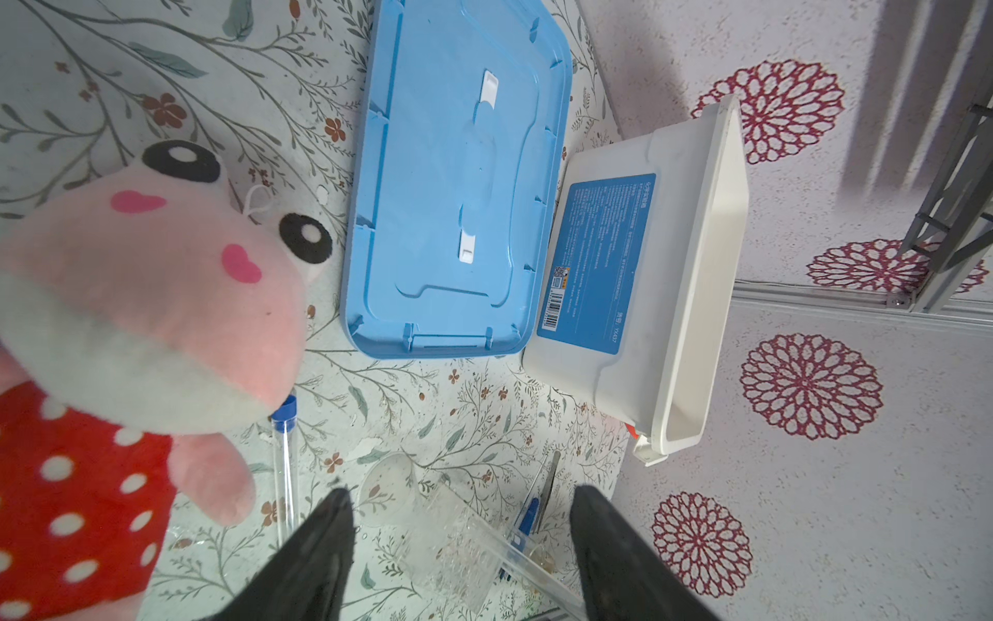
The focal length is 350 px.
A robot computes the horizontal offset from the blue lid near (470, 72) to the pink plush in image pixels, with x increasing rightward. Is that offset negative or positive? Answer in JSON.
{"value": "negative"}
If you walked around to the far side and faced the camera, would the blue lid be on your right or left relative to the pink plush? Answer in JSON.
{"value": "left"}
If the items were listed from top to bottom as they appear in the image, would the blue lid come after the pink plush? Answer in JSON.
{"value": "no"}
